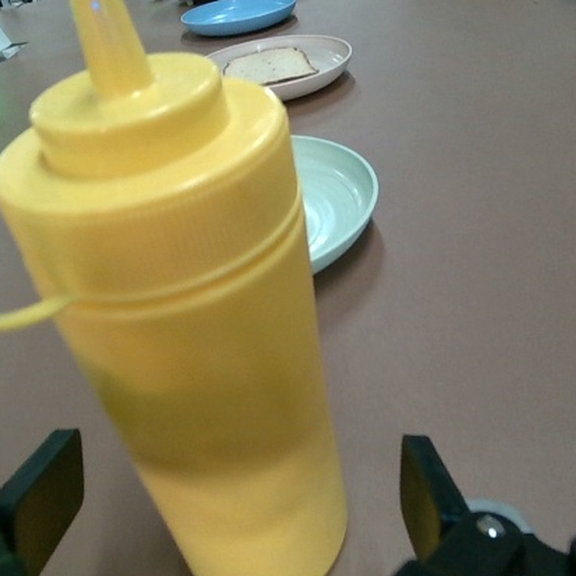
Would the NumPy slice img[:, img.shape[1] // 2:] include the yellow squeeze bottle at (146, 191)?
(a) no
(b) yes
(a) no
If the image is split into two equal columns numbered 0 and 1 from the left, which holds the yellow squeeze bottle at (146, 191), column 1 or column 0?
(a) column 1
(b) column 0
(b) column 0
